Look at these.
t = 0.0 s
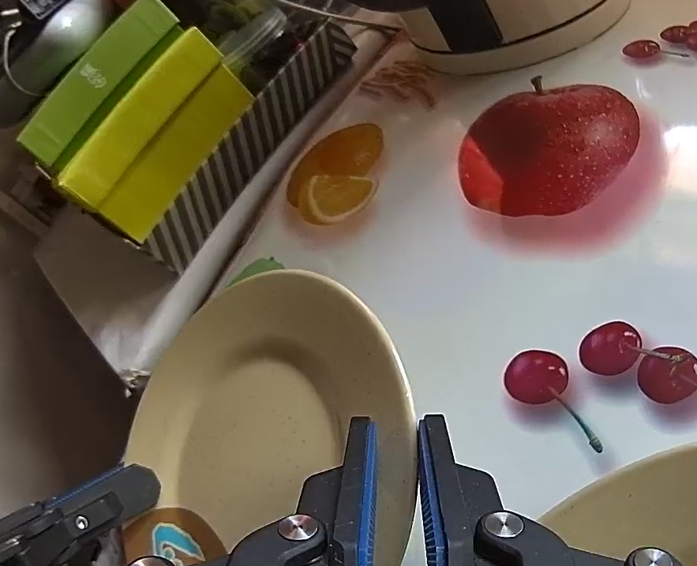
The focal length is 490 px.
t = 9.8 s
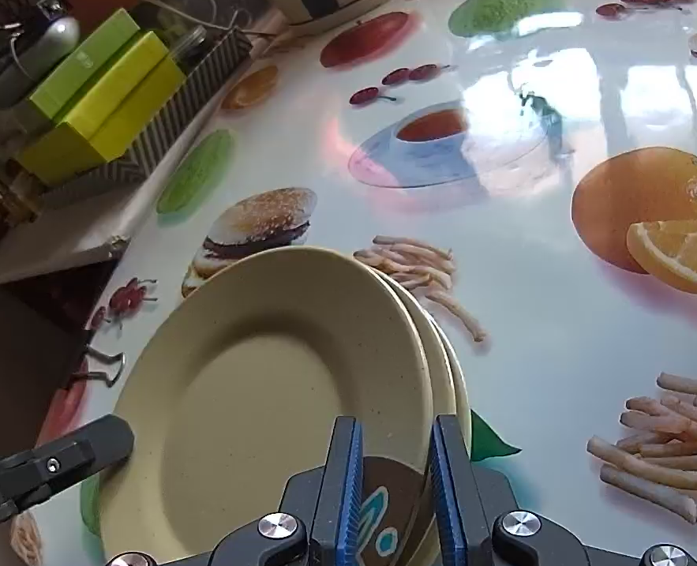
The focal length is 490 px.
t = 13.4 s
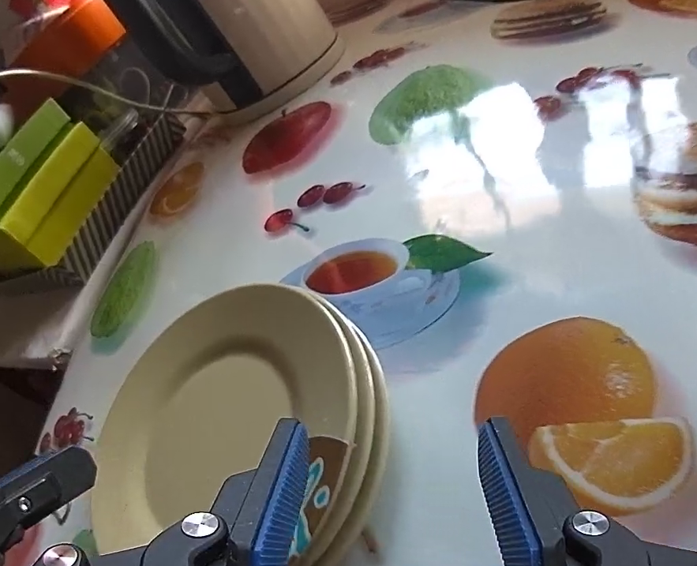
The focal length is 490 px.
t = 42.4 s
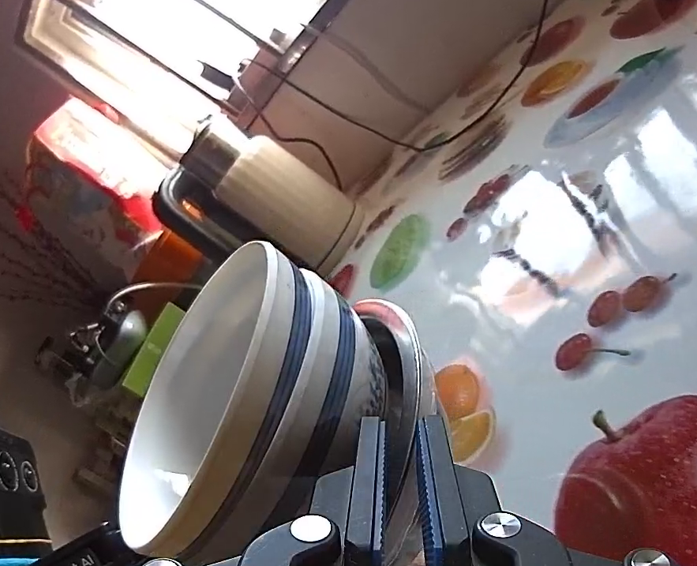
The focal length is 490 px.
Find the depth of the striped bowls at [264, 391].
Judging by eye, the striped bowls at [264, 391] are 10.8 centimeters from the camera.

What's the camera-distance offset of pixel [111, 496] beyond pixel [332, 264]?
From the viewpoint, pixel [111, 496] is farther than pixel [332, 264] by approximately 43.6 centimeters.

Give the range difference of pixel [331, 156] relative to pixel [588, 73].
Measured from the camera, pixel [331, 156] sits behind pixel [588, 73] by 42.4 centimeters.

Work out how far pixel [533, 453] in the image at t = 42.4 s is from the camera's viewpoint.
Along the camera's viewing axis, pixel [533, 453] in the image at t = 42.4 s is 19.0 centimeters out.

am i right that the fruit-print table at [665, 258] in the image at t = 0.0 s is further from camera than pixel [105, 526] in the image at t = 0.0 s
No.

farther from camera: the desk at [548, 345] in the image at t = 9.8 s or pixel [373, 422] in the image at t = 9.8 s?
Of the desk at [548, 345] in the image at t = 9.8 s and pixel [373, 422] in the image at t = 9.8 s, the one farther from the camera is the desk at [548, 345] in the image at t = 9.8 s.

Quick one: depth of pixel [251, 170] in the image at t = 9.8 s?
The camera is separated from pixel [251, 170] in the image at t = 9.8 s by 32.4 centimeters.

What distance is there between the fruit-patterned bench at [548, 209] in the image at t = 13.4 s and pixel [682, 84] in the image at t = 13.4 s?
Straight-line distance, the fruit-patterned bench at [548, 209] in the image at t = 13.4 s to pixel [682, 84] in the image at t = 13.4 s: 11.9 centimeters.

